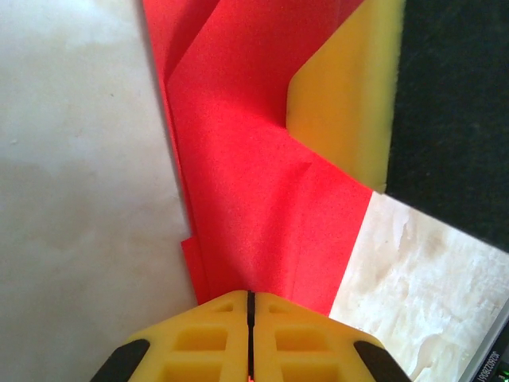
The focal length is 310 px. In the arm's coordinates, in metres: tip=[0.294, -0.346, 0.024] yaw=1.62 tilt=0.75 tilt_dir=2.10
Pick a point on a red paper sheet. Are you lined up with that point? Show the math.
Red paper sheet: at (276, 215)
Spot straight below the gripper: (235, 298)
Offset right in the picture ≈ 0.014 m
Offset up in the picture ≈ 0.025 m
Picture right, in the arm's axes = (cos(yaw), sin(yaw)) = (cos(1.62), sin(1.62)) = (-0.049, 0.999)
Picture up, in the arm's axes = (-sin(yaw), cos(yaw)) = (-0.999, -0.049)
Move = offset right × picture right + offset up × picture up = 0.014 × (-0.049, 0.999) + 0.025 × (-0.999, -0.049) = (-0.026, 0.013) m
New position = tip + move = (0.294, -0.346) + (-0.026, 0.013) = (0.268, -0.333) m
Length of the move = √((-0.026)² + 0.013²) = 0.029 m
Lined up (within 0.02 m)? 0.029 ≥ 0.02, so no
